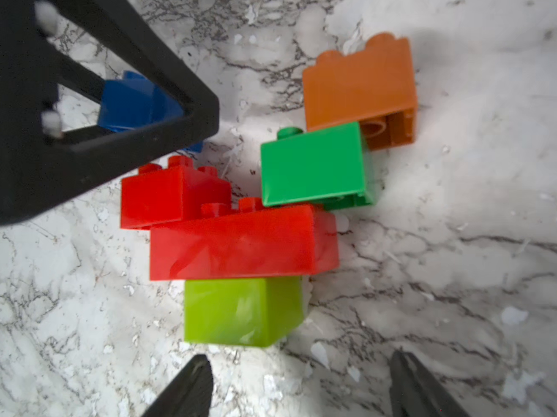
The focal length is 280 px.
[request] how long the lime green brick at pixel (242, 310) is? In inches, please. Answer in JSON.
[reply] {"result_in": 1.7}
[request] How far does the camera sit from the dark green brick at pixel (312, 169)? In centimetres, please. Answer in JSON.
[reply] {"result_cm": 8.4}
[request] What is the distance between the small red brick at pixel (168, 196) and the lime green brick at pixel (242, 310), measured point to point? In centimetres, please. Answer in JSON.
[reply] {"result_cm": 4.5}
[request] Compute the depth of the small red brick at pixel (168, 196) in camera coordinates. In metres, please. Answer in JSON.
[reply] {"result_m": 0.099}
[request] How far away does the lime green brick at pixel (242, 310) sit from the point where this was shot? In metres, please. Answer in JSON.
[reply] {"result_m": 0.089}
